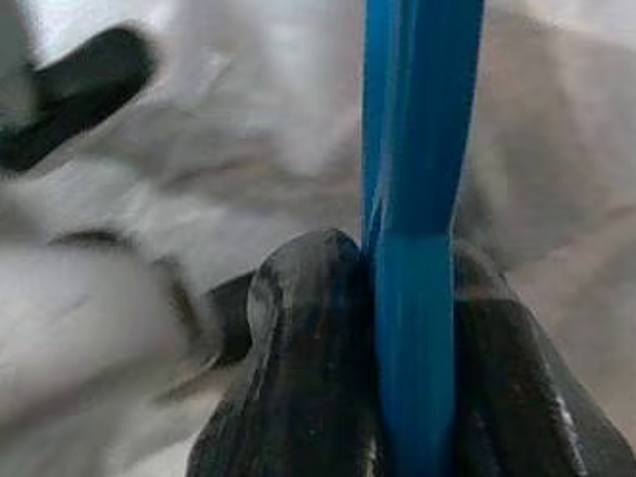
closer: the spot at (x=56, y=339) or the spot at (x=210, y=218) = the spot at (x=56, y=339)
depth of the spot at (x=579, y=125) = 0.696 m
the spot at (x=573, y=283) depth = 0.679 m
